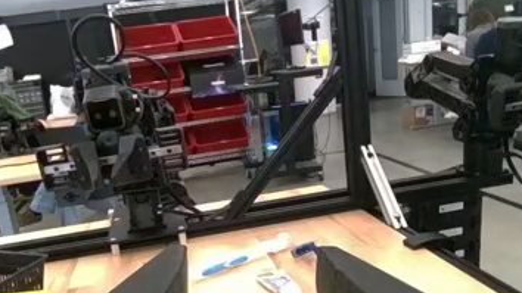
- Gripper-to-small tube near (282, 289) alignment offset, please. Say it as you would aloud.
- Three inches to the right / nine inches down
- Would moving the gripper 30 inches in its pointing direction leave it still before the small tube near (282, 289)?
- No
